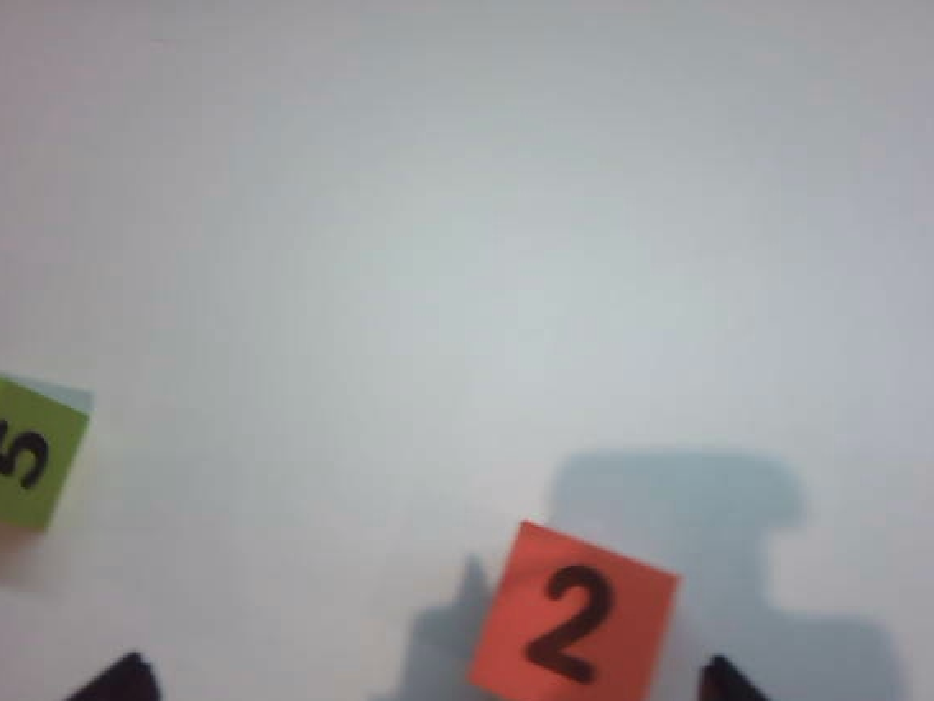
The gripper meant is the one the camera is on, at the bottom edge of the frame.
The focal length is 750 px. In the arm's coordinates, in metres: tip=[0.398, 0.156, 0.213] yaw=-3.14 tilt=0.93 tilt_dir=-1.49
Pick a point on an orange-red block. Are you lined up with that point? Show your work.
Orange-red block: at (574, 629)
Going straight down, the gripper lands at: (521, 686)
Error right in the image ≈ 0.016 m
Error up in the image ≈ 0.016 m
Image right, in the arm's axes = (cos(yaw), sin(yaw)) = (cos(-3.14), sin(-3.14)) = (-1.000, -0.002)
Image up, in the arm's axes = (-sin(yaw), cos(yaw)) = (0.002, -1.000)
Move = error right * image right + error up * image up = 0.016 * (-1.000, -0.002) + 0.016 * (0.002, -1.000) = (-0.016, -0.016) m
New position = tip + move = (0.398, 0.156) + (-0.016, -0.016) = (0.382, 0.140) m
Length of the move = sqrt((-0.016)^2 + (-0.016)^2) = 0.023 m
Lined up (within 0.02 m)? 0.023 >= 0.02, so no
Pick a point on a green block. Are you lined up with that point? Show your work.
Green block: at (23, 450)
Going straight down, the gripper lands at: (521, 686)
Error right in the image ≈ -0.196 m
Error up in the image ≈ 0.081 m
Image right, in the arm's axes = (cos(yaw), sin(yaw)) = (cos(-3.14), sin(-3.14)) = (-1.000, -0.002)
Image up, in the arm's axes = (-sin(yaw), cos(yaw)) = (0.002, -1.000)
Move = error right * image right + error up * image up = -0.196 * (-1.000, -0.002) + 0.081 * (0.002, -1.000) = (0.196, -0.081) m
New position = tip + move = (0.398, 0.156) + (0.196, -0.081) = (0.594, 0.075) m
Length of the move = sqrt(0.196^2 + (-0.081)^2) = 0.212 m
Lined up (within 0.02 m)? 0.212 >= 0.02, so no
